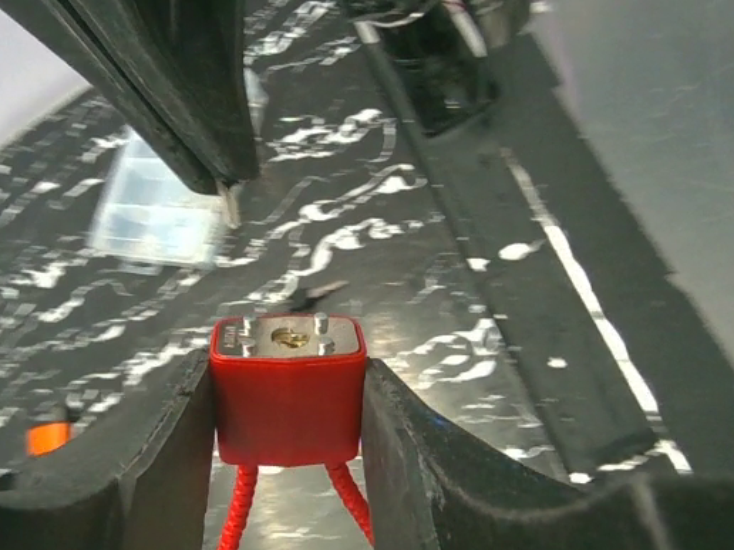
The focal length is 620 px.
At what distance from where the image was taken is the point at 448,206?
518mm

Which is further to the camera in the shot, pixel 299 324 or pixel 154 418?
pixel 299 324

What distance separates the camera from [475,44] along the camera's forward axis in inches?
21.69

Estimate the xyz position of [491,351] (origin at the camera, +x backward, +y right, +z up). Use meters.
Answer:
(-0.462, 0.089, -0.056)

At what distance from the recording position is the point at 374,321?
1.647ft

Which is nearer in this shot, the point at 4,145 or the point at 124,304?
the point at 124,304

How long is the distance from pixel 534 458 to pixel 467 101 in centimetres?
29.4

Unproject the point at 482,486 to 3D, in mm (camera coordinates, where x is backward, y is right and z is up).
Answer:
(-74, 13, -25)

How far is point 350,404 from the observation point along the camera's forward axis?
132mm

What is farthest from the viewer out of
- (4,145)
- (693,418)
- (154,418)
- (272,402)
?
(4,145)

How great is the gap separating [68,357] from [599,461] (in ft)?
1.632

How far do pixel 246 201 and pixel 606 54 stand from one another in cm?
33.1

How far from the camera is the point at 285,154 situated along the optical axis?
0.595 m

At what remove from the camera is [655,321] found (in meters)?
0.433

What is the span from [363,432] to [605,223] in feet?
1.272

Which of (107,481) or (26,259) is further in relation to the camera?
(26,259)

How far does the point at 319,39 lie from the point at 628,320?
403 millimetres

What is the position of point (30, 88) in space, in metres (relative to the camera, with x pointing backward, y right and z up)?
(-0.783, -0.451, 0.251)

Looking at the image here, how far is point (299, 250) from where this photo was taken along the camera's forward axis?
0.551 meters

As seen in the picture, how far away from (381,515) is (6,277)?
720 millimetres

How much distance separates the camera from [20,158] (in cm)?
74.7

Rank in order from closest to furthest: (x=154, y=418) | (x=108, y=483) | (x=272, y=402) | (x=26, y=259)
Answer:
(x=108, y=483) < (x=154, y=418) < (x=272, y=402) < (x=26, y=259)

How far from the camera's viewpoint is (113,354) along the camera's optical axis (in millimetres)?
584
